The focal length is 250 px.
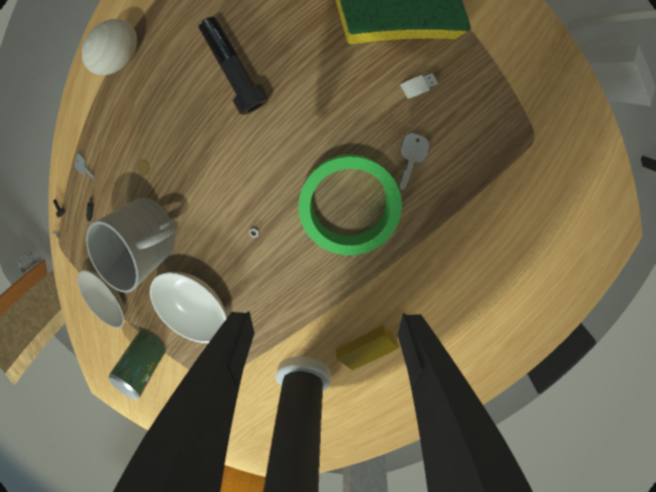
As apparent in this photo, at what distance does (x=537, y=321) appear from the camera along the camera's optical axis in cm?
33.2

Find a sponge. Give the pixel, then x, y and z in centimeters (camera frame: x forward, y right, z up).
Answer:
(402, 19), at (14.2, 6.2, 18.7)

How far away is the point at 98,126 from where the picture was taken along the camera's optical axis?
0.677 feet

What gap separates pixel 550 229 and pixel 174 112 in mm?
495

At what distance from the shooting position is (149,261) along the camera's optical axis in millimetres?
225

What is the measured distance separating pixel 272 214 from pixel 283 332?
175mm

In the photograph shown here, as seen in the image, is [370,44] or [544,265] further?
[544,265]

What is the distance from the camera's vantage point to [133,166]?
234mm

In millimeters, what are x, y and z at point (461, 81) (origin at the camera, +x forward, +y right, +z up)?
(188, 134, 165)

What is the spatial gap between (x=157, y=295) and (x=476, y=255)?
1.405 feet

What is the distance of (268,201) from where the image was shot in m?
0.25

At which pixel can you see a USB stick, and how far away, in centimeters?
(418, 85), 18.9 centimeters

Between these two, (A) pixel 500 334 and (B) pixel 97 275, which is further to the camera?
(A) pixel 500 334

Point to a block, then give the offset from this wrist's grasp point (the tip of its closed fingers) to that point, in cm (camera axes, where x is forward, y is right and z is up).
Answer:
(367, 347), offset (22.7, 5.5, -10.8)

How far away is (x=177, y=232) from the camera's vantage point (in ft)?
0.90

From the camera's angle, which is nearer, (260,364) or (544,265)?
(544,265)

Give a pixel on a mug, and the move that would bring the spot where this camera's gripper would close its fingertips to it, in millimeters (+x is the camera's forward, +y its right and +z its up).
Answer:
(131,232), offset (107, -200, 45)

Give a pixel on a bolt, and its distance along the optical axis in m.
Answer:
(233,69), 0.172 m

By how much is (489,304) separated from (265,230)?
0.33 m

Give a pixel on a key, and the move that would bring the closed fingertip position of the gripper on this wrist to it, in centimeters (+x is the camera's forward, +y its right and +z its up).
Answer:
[412,154], offset (12.9, 8.3, 12.0)

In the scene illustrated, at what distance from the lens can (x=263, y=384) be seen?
0.41 meters

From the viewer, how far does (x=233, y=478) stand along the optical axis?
4.467 feet

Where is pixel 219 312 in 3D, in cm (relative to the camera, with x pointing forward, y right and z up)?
(31.4, -14.8, -9.0)
